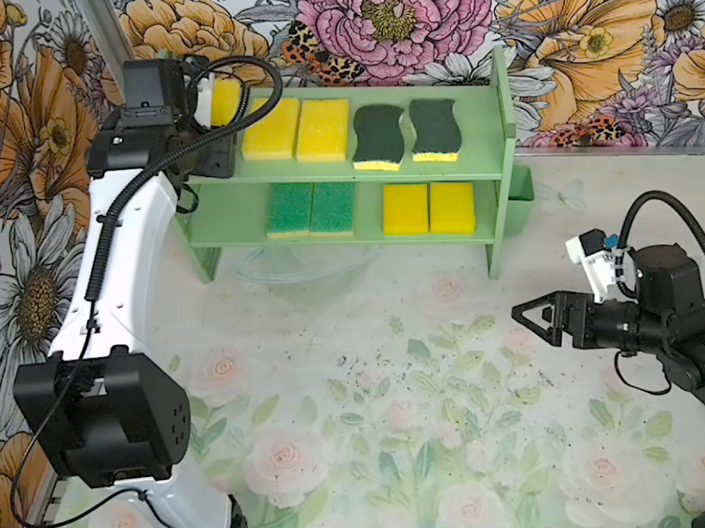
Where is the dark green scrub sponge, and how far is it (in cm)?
(437, 140), 84.6 cm
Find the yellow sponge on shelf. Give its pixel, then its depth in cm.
(452, 204), 96.2 cm
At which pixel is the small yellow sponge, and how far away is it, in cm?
(405, 204), 96.0 cm
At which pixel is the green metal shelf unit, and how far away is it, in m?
(326, 168), 0.834 m
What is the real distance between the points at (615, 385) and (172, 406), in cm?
67.0
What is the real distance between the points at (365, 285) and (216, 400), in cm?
29.8
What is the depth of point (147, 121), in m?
0.612
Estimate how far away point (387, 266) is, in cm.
106.2
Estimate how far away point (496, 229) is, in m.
0.924
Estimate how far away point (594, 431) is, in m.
0.875
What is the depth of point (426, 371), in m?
0.934
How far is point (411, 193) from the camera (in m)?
0.973
